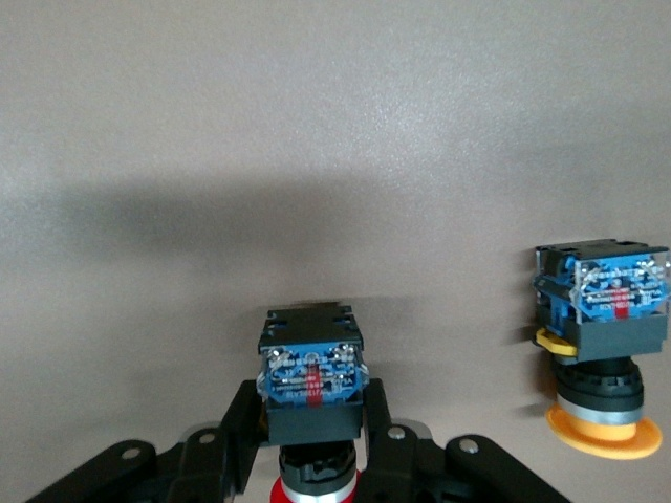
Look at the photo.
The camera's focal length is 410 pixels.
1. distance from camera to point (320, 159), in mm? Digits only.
153
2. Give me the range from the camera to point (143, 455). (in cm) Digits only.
10.7
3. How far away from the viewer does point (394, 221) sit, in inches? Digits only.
6.3
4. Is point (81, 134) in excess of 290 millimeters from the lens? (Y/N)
N
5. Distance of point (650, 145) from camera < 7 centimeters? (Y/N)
N
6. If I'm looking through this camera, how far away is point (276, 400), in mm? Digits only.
132
